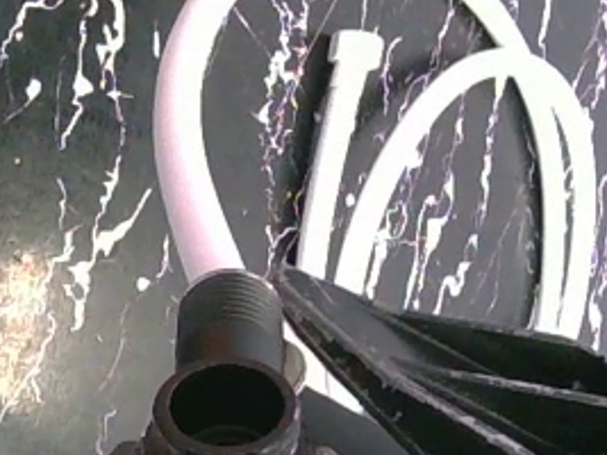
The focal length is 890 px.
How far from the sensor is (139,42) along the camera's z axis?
352 mm

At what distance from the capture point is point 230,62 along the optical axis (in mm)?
390

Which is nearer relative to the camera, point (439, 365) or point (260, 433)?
point (260, 433)

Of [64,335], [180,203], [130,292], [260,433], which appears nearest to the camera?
[260,433]

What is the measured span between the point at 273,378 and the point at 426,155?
394 millimetres

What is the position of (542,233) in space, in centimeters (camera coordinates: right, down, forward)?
(16.0, 0.6, 61.9)

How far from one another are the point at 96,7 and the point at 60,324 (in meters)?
0.12

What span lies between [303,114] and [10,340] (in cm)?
17.9

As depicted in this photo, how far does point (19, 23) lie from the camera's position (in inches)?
12.28

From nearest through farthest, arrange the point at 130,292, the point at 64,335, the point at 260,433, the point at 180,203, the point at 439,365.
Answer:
the point at 260,433 < the point at 439,365 < the point at 180,203 < the point at 64,335 < the point at 130,292

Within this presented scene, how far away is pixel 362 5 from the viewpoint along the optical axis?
0.45 metres

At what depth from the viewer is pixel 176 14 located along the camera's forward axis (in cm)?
36.5

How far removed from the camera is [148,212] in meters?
0.36

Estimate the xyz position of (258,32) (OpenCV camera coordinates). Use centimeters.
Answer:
(-2.1, -8.4, 40.0)

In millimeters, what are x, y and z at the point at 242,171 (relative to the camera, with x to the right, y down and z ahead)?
(-28, -24, 401)

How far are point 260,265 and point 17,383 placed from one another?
0.438 ft

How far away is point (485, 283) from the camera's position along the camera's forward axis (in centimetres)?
57.1

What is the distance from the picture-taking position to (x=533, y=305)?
625 millimetres

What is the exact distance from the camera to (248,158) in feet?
1.32

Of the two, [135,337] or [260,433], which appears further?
[135,337]

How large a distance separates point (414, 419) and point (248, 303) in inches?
1.65

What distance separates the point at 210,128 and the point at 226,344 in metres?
0.25

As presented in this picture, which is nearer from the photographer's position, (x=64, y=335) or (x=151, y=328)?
(x=64, y=335)
